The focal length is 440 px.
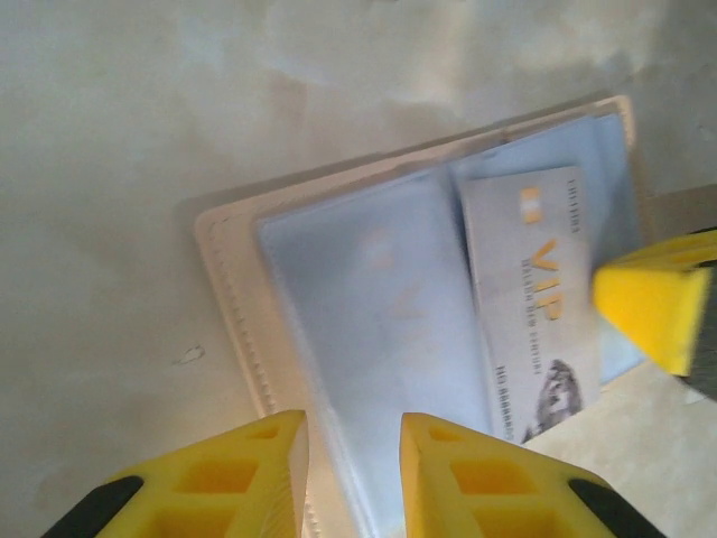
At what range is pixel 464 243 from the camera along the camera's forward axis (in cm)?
13.0

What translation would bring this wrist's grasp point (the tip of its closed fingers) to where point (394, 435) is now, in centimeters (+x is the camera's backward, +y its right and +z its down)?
(-3.9, 1.2, 1.5)

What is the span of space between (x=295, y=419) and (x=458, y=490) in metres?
0.035

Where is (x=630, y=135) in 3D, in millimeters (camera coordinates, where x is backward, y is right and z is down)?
(-173, 110, -54)

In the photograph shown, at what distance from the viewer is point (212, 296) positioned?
11.1cm

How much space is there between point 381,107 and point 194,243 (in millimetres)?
66

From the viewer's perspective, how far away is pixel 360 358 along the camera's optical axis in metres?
0.127

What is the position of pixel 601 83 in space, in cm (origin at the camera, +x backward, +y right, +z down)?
(-16.5, 9.5, -7.2)

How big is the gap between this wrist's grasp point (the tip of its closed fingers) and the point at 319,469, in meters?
0.039

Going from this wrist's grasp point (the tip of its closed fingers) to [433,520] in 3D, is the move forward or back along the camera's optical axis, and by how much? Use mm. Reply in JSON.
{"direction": "back", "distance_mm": 31}

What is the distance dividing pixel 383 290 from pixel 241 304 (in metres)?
0.039

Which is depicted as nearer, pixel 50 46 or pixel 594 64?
pixel 50 46

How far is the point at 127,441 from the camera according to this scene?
0.104m

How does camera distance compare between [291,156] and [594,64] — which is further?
[594,64]

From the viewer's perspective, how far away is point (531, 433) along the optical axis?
0.144 meters

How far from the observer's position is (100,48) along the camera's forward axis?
0.099 meters

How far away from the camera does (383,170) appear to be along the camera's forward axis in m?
0.129

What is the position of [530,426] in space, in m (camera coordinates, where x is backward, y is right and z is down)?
(-0.143, 0.059, 0.050)

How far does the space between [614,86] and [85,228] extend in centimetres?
18.7

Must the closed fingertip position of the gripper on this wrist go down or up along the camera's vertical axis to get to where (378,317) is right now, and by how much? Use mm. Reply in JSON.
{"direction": "up", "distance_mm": 22}

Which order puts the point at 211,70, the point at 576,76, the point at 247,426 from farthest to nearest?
1. the point at 576,76
2. the point at 211,70
3. the point at 247,426

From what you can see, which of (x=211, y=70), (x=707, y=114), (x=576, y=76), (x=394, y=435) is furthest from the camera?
(x=707, y=114)

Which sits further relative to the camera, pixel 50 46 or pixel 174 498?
pixel 50 46

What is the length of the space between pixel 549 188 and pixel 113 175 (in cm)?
12.8

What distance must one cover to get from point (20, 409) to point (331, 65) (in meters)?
0.113

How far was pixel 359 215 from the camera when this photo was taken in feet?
0.415

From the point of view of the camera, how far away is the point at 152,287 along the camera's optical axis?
0.106m
